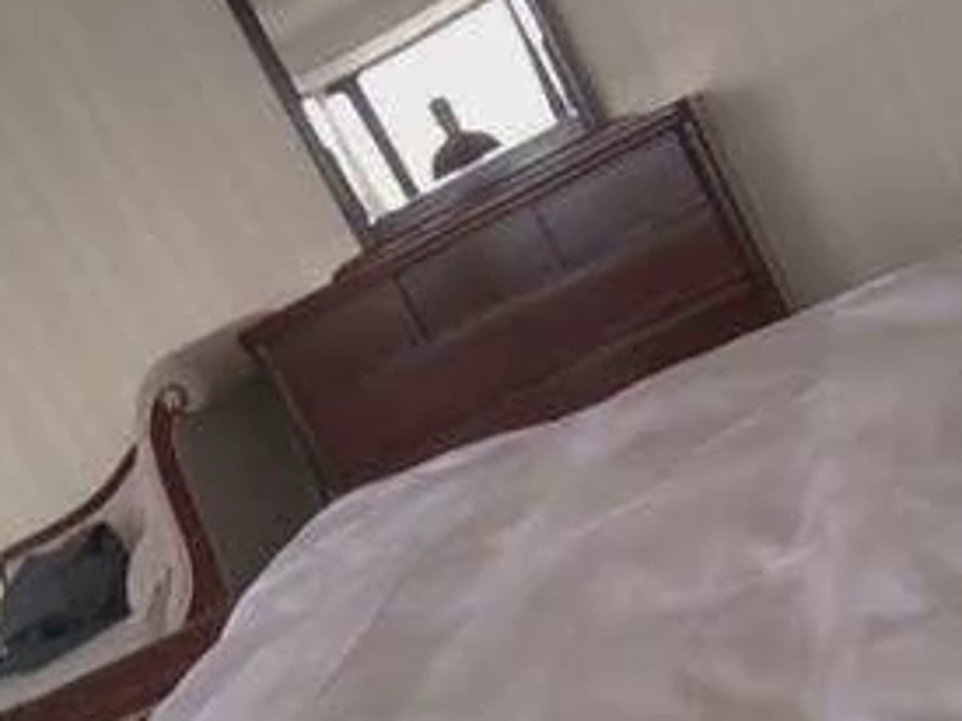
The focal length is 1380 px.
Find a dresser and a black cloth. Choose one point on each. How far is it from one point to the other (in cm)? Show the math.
Dresser: pixel (603, 267), depth ≈ 304.1 cm
Black cloth: pixel (68, 593), depth ≈ 328.7 cm
Difference across the image ≈ 148.9 cm
Depth difference = 328.7 - 304.1 = 24.6 cm
Straight-line distance = √(difference across the image² + depth difference²) = √(148.9² + 24.6²) = 150.9 cm
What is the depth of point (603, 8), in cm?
329.9
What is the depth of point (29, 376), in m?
3.704
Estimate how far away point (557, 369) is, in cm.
312.3
